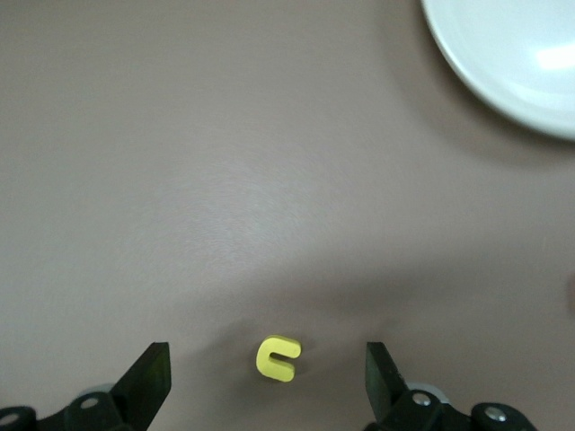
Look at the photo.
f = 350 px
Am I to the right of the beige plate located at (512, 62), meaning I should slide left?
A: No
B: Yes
A
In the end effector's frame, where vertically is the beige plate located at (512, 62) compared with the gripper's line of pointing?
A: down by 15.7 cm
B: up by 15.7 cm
B
